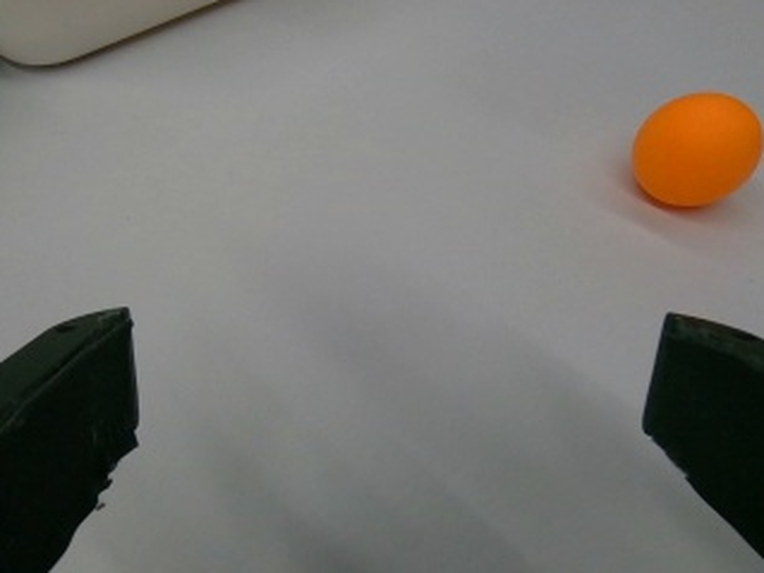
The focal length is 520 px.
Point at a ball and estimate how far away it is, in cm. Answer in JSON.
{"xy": [700, 147], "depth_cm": 17.8}
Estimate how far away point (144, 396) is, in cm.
15.7
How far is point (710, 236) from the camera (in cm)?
18.6
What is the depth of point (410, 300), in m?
0.175
